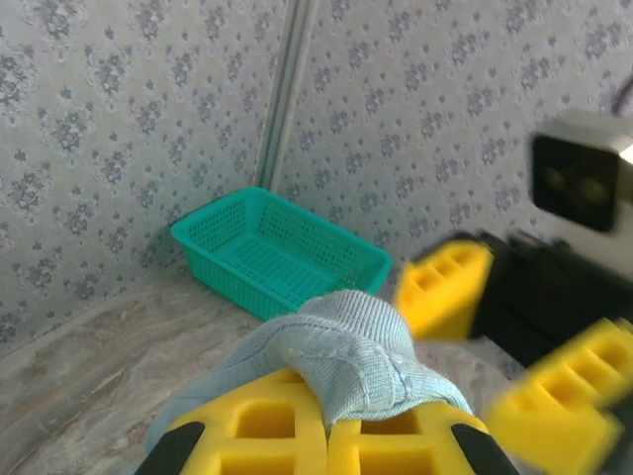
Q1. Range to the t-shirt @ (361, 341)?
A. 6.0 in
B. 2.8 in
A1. B

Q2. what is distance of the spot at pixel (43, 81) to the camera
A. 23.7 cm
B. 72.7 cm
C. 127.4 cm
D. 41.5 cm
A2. D

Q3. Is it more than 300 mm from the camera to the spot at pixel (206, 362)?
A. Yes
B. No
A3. A

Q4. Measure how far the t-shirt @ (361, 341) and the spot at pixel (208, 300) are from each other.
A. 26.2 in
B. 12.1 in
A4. A

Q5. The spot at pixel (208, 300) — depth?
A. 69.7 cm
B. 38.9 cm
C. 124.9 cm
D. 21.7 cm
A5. A

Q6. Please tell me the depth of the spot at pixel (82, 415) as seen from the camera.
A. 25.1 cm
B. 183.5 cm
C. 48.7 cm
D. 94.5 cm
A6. C

